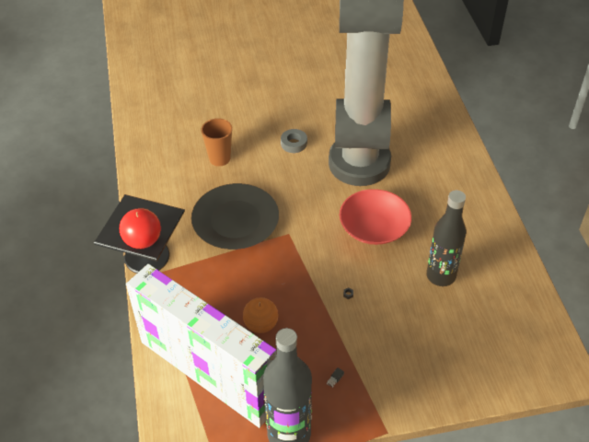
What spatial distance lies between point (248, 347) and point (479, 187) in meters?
0.731

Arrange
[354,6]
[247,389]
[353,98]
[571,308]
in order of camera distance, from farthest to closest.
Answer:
[571,308], [353,98], [354,6], [247,389]

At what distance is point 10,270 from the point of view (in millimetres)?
2867

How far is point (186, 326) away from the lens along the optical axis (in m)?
1.387

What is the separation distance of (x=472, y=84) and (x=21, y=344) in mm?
2038

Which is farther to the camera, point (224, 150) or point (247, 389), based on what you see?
point (224, 150)

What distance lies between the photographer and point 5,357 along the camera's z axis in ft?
8.664

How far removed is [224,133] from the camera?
6.138 ft

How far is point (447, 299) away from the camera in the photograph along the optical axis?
5.380ft

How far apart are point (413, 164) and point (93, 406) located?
1282mm

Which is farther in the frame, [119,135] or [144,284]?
[119,135]

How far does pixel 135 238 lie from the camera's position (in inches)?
61.25

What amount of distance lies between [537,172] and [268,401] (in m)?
2.102

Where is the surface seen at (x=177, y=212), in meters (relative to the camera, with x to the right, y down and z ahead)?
(-0.232, -0.017, 1.661)

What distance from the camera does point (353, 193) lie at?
177.9 centimetres

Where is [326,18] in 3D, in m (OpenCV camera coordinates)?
(0.085, -0.538, 2.239)

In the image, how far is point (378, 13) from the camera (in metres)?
1.525
